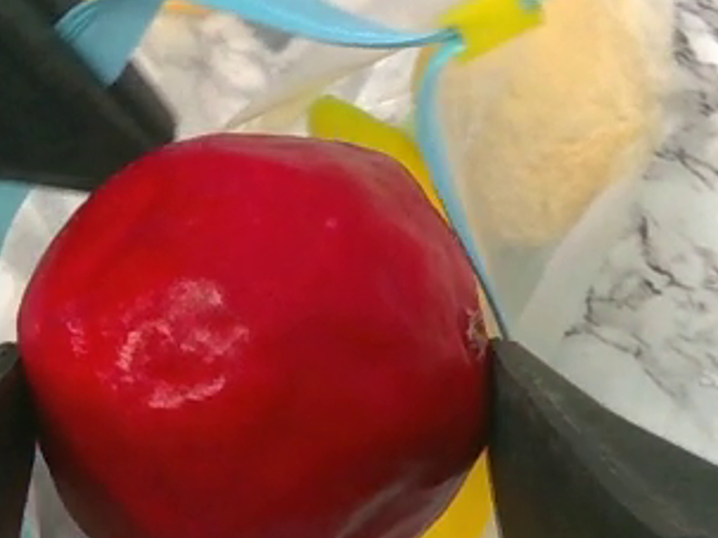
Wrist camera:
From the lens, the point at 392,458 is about 12.5 cm away.
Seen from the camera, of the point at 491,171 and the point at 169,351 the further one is the point at 491,171.
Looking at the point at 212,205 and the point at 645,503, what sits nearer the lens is the point at 645,503.
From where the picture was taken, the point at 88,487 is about 12.6 cm away.
